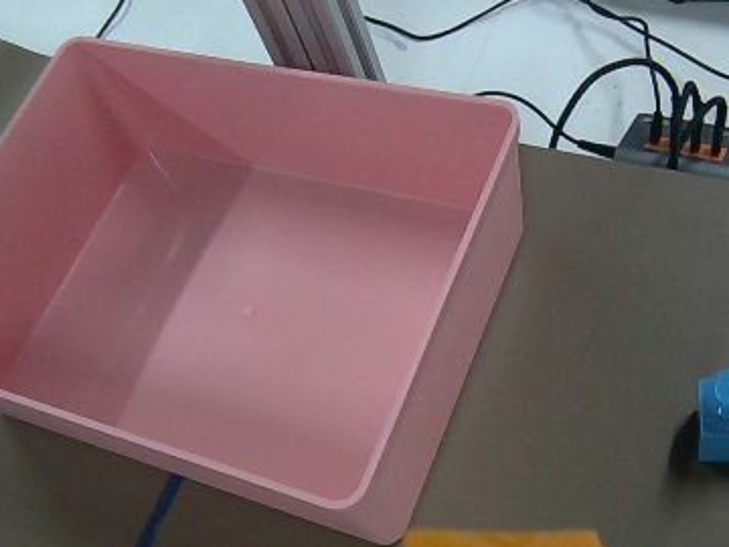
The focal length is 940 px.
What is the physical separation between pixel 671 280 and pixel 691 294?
0.015m

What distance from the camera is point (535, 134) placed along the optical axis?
2.508ft

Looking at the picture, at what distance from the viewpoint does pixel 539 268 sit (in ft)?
1.880

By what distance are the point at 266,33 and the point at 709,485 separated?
37.6 cm

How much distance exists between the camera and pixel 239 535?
0.534 m

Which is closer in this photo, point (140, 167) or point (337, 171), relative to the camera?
point (337, 171)

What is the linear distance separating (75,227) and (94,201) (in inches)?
0.96

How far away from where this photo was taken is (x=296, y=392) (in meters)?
0.573

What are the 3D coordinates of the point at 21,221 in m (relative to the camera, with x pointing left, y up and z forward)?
(0.224, 0.033, 0.634)

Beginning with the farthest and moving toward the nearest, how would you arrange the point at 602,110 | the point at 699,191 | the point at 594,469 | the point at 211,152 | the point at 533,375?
the point at 602,110 → the point at 211,152 → the point at 699,191 → the point at 533,375 → the point at 594,469

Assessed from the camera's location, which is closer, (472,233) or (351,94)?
(472,233)

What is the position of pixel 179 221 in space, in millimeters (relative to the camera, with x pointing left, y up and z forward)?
(129, 35, 671)

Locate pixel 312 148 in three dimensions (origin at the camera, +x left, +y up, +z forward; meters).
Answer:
(0.034, 0.081, 0.629)

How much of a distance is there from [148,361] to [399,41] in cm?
40.2

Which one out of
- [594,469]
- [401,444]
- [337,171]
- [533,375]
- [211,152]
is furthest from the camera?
[211,152]

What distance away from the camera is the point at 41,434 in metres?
0.609

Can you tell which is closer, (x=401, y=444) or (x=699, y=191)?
(x=401, y=444)

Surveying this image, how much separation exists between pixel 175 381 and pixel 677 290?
0.316 meters

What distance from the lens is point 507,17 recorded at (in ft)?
2.756

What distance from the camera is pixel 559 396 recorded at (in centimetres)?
52.6

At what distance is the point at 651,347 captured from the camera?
52.7 cm

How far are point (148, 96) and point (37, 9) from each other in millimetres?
449

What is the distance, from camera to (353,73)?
59.9 centimetres
